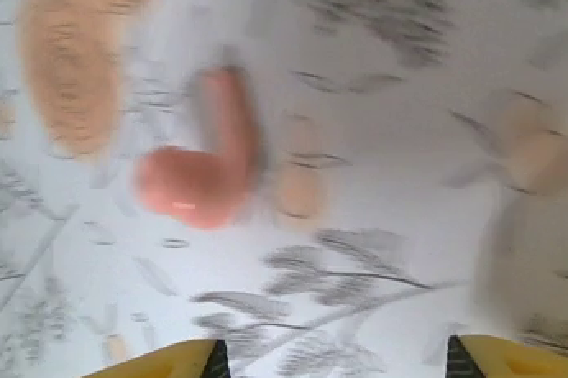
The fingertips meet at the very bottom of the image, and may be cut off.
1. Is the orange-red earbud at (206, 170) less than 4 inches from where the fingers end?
Yes.
